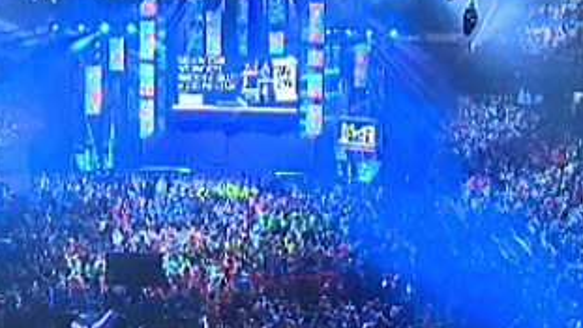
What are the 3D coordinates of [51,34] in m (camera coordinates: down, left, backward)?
(-4.94, 9.13, -41.65)

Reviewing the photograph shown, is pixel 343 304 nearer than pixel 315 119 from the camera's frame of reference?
Yes

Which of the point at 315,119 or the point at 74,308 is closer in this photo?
the point at 74,308

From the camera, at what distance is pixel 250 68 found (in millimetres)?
41673

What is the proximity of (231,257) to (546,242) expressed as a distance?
290 inches

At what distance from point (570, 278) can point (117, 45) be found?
73.3 feet

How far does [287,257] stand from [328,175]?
16547 mm

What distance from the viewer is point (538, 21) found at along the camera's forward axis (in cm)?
4259

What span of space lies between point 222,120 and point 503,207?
14.4 m

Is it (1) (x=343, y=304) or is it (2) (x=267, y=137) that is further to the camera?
(2) (x=267, y=137)

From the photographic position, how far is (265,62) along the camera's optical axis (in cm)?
4170

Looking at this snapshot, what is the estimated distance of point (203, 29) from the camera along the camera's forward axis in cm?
4230

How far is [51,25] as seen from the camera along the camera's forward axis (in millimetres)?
42702

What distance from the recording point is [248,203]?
29960 mm

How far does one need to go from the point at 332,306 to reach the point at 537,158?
48.1 ft

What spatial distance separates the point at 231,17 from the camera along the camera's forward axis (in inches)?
1665

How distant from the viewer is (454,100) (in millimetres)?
43607

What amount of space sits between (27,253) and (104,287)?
3295mm

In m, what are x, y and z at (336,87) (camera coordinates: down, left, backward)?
(-2.86, -1.65, -41.70)

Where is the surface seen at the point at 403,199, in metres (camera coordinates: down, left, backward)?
(1.08, -3.36, -33.87)

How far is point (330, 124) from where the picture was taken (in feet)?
137
